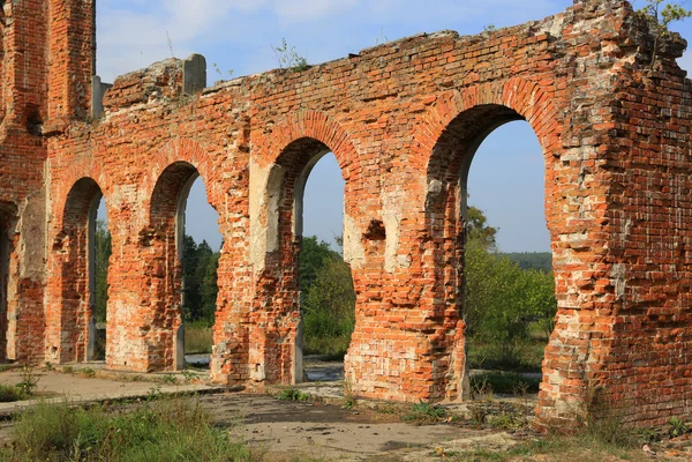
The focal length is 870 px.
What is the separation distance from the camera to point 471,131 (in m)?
9.77

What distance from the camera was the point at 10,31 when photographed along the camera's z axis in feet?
54.6

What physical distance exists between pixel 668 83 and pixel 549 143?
131 cm

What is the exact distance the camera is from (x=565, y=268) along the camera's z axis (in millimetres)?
8312

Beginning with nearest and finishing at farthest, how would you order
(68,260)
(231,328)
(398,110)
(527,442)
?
1. (527,442)
2. (398,110)
3. (231,328)
4. (68,260)

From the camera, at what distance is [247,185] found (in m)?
12.2

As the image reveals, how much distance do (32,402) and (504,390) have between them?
226 inches

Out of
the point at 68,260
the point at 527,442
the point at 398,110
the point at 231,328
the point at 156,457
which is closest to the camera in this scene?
the point at 156,457

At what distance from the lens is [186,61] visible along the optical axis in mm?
14117

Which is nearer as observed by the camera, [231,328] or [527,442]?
[527,442]

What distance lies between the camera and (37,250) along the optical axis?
16.7 meters

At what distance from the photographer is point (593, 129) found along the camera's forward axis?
26.7ft

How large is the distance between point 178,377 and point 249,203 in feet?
9.71

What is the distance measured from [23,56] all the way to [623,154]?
12.4m

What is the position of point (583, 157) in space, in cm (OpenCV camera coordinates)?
(222, -69, 819)

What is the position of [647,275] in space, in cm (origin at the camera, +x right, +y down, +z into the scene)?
(289, 43, 838)

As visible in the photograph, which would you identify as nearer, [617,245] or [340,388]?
[617,245]

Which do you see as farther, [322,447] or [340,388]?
[340,388]

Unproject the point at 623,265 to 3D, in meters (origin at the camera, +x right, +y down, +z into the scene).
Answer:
(2.59, 0.32, 8.16)

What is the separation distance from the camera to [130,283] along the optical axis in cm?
1437

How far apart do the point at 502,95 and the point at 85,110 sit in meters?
10.1

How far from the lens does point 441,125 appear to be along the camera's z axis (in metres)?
9.62

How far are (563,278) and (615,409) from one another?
128 centimetres
